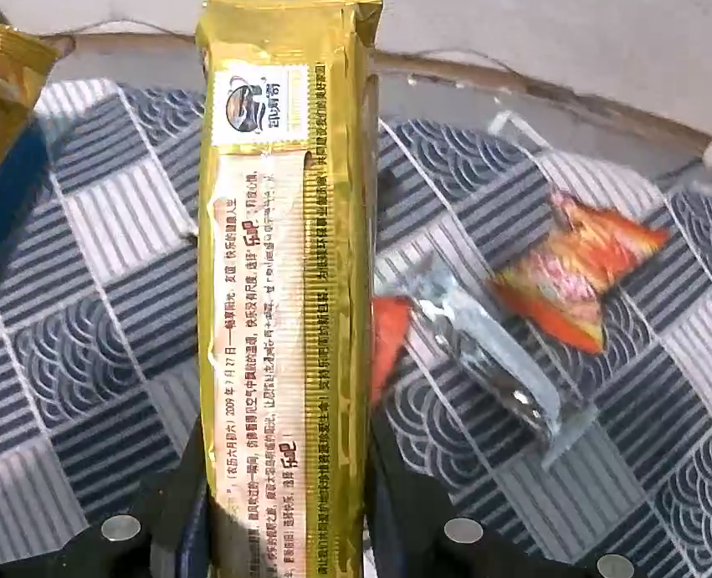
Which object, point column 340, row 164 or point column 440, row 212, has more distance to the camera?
Point column 440, row 212.
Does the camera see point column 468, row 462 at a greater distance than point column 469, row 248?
No.
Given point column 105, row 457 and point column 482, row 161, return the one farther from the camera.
Point column 482, row 161.
